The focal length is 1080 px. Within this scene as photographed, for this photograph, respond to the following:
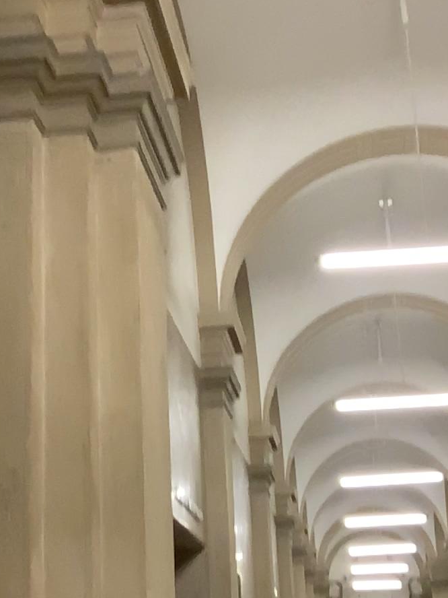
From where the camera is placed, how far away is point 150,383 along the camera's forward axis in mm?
4657

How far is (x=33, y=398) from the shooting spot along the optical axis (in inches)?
161

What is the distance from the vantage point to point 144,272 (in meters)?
4.83

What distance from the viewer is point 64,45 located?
184 inches

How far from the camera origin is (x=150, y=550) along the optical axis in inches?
170

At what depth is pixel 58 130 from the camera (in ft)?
15.0
